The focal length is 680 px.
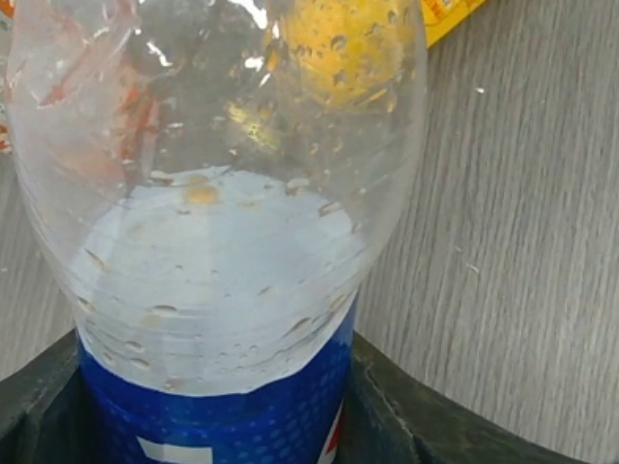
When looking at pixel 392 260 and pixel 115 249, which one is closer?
pixel 115 249

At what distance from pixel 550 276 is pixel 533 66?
89 mm

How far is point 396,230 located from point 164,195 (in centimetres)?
23.1

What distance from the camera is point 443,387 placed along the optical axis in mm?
281

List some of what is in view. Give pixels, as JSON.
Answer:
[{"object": "clear Pepsi bottle", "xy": [218, 268]}]

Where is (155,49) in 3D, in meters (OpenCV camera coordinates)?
(-0.017, -0.020, 0.075)

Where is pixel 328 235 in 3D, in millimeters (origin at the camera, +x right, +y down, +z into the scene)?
(2, 0, 83)

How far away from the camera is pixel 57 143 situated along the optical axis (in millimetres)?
80

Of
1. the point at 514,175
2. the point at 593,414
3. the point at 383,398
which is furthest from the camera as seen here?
the point at 514,175

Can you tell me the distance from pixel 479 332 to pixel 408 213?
0.191ft

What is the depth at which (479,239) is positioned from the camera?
290mm

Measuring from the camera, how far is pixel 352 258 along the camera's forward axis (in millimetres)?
89

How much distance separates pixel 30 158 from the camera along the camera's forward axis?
3.30 inches

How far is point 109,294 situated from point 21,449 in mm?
22

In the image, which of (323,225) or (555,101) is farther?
(555,101)

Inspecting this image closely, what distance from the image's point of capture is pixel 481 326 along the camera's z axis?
0.283 metres

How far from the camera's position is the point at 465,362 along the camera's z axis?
0.922ft

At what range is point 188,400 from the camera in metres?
0.091
